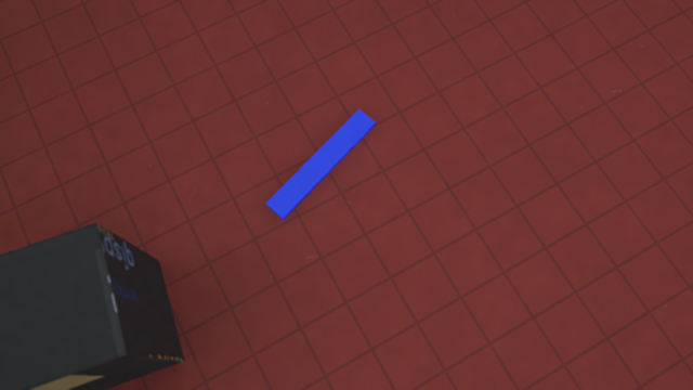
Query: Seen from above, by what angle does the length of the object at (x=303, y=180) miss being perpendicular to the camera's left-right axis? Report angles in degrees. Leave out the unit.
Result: 43
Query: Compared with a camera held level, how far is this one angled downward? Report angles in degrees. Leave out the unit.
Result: 72
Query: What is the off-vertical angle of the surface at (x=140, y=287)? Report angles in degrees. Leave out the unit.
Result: 0
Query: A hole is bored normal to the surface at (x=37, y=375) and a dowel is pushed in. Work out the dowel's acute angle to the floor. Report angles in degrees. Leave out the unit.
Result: 90
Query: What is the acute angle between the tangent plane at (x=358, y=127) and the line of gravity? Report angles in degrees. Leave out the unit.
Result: 90
